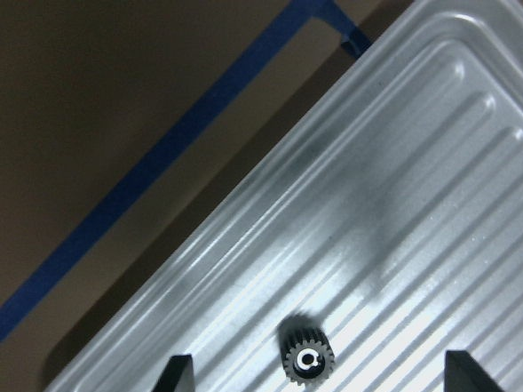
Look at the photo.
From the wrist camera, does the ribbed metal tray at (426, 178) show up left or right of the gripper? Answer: Right
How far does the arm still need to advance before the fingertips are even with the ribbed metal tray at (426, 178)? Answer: 0.021 meters
